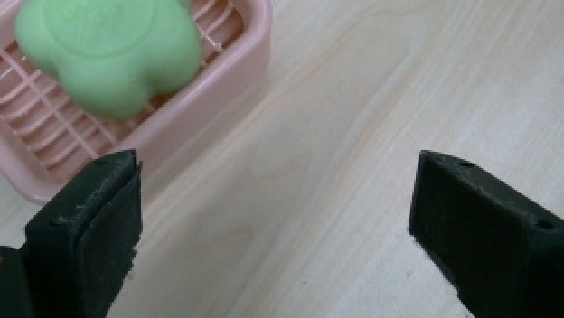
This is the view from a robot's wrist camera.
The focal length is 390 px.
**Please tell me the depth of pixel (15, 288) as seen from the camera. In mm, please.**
About 55 mm

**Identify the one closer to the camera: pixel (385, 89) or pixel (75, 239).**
Pixel (75, 239)

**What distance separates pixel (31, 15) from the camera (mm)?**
About 125 mm

